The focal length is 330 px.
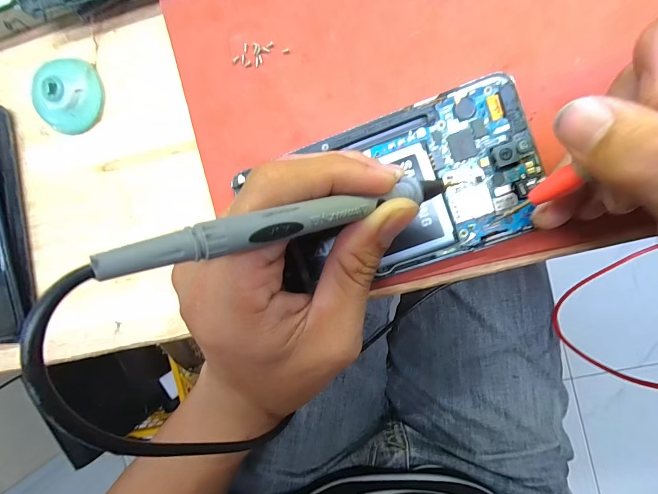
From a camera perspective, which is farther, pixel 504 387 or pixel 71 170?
pixel 504 387

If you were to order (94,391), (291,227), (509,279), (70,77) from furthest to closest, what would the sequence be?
(94,391)
(509,279)
(70,77)
(291,227)

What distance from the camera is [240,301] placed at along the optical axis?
0.320 ft

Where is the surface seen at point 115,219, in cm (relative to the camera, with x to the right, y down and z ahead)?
(-12.8, -1.7, 19.5)

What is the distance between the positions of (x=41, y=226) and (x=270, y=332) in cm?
19.2

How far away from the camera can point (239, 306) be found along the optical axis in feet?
0.321

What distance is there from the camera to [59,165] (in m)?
0.195

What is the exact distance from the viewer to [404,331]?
1.205 ft

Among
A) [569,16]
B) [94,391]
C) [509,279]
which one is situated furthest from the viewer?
[94,391]

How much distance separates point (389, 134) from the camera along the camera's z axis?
0.538 feet

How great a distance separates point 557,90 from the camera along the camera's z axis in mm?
156

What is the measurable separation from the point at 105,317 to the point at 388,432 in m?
0.270

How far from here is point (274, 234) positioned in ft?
0.301

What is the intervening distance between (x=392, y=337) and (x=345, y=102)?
290 millimetres

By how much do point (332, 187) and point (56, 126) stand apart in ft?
0.638

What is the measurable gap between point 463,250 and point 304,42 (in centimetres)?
13.6

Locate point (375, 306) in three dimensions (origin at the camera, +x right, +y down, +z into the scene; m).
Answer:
(0.038, 0.049, 0.266)

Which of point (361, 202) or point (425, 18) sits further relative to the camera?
point (425, 18)

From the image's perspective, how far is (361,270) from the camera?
0.393 ft

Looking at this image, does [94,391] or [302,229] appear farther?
[94,391]

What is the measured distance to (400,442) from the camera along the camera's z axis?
1.016 feet

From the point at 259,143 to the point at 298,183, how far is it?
0.085m

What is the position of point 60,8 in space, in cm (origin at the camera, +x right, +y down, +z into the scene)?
(-14.7, -13.0, 17.8)
